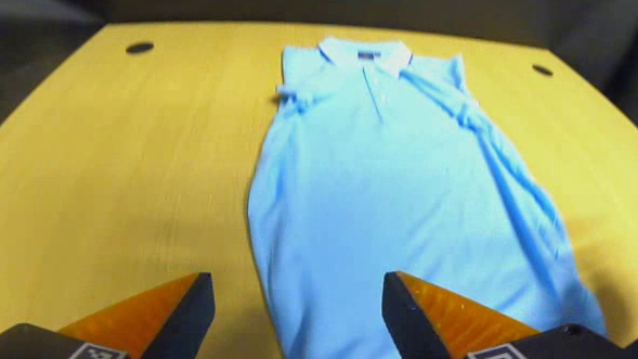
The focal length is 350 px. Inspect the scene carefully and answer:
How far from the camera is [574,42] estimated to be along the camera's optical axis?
62.3 cm

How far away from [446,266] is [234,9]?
57.5 cm

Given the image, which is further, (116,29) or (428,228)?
(116,29)

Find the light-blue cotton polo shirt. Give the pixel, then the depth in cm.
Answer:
(389, 203), 32.0 cm

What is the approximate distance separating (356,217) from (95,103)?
1.179 ft

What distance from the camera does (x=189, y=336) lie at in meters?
0.10

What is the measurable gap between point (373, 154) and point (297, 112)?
10.7 centimetres

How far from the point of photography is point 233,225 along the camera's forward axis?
29.0 centimetres

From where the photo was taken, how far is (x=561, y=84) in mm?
561

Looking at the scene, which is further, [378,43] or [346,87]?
[378,43]

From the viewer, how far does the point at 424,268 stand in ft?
0.90

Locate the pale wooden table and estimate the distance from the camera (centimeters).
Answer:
[96, 181], 29.6 centimeters

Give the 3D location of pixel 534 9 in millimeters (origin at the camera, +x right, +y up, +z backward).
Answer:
(473, 387, -560)

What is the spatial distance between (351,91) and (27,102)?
0.47 meters

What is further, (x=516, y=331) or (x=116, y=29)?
(x=116, y=29)

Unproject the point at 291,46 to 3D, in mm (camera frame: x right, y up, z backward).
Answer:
(-45, 247, -537)

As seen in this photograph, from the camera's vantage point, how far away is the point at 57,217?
0.844 feet

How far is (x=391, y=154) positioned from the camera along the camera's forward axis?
36.9cm

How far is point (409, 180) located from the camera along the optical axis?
1.127 feet
